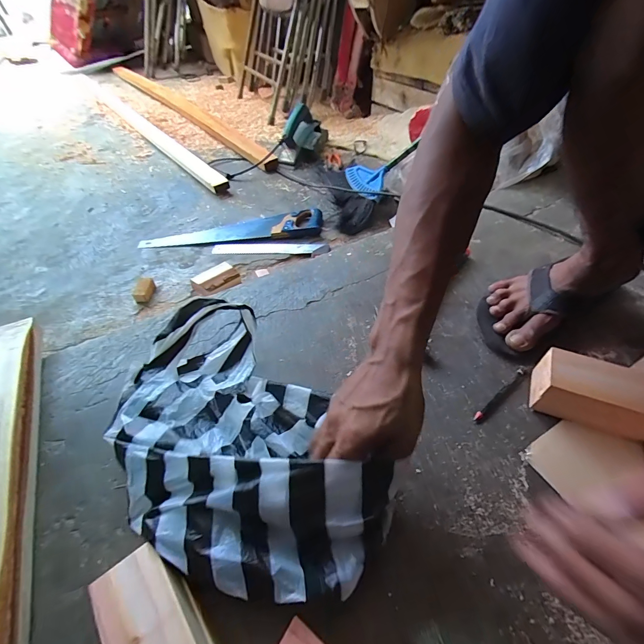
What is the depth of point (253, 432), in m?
0.287
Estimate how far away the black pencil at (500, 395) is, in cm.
44.2
